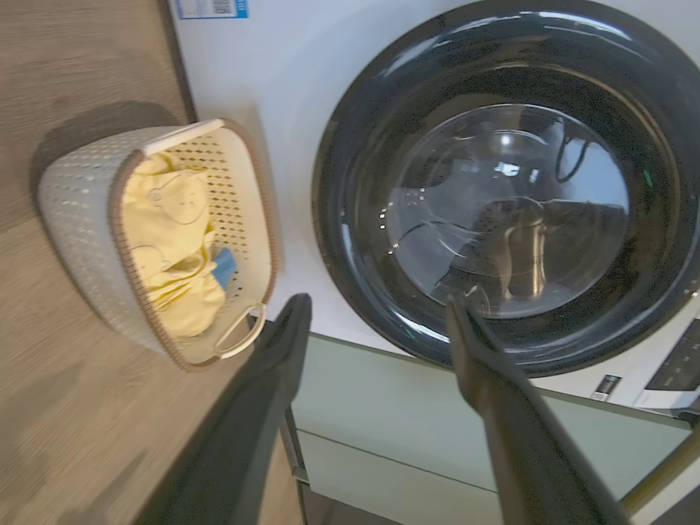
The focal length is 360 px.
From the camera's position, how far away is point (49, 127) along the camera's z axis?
0.401 m

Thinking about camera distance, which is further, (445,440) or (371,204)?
(445,440)

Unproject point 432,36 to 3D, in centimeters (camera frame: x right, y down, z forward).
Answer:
(8.2, -22.7, 34.4)

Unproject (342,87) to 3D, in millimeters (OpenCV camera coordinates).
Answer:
(-9, -216, 438)

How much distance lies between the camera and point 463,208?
485 millimetres

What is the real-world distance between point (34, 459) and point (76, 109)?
0.421 meters

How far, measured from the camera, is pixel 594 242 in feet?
1.397

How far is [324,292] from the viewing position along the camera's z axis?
0.652 metres

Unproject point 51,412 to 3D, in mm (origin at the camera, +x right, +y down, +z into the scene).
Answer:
(-367, 185, 457)

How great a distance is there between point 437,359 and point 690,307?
34.5 centimetres

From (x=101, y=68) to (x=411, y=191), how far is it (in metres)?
0.417

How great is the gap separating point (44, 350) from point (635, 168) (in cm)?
70.7

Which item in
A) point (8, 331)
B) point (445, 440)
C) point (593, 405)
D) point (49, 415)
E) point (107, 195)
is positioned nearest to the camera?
point (107, 195)

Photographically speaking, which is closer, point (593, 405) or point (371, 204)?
point (371, 204)

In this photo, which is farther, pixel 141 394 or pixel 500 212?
pixel 141 394

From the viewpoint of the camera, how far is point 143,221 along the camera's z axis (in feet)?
1.482

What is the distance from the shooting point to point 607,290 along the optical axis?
427 mm

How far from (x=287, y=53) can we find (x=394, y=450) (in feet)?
2.872

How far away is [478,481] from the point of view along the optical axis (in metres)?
0.831

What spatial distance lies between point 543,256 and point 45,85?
626 millimetres

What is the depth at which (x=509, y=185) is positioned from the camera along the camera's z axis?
0.447 m

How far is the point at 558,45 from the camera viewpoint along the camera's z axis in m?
0.312

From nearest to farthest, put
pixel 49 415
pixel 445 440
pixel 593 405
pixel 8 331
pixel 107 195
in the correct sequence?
1. pixel 107 195
2. pixel 8 331
3. pixel 49 415
4. pixel 593 405
5. pixel 445 440
